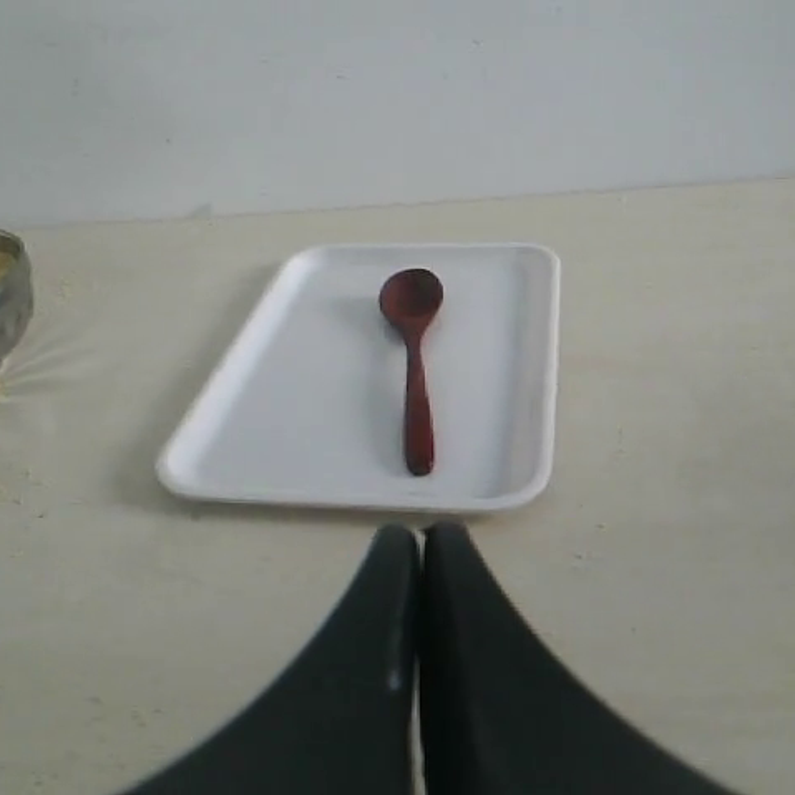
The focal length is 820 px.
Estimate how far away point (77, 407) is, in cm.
47.0
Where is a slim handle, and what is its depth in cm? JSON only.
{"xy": [417, 402], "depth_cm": 44.2}
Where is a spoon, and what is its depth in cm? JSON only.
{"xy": [414, 294], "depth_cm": 52.5}
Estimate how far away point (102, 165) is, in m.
0.670
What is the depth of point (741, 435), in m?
0.412
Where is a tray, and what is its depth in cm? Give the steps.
Pixel: (291, 424)
Opposite edges: (216, 369), (556, 380)
Span in pixels = √((556 − 216)² + (380 − 369)²) = 340 px
True span ≈ 19.8 cm
Distance from the camera = focal length × true span / span in pixels = 820 × 19.8 / 340 = 47.8 cm
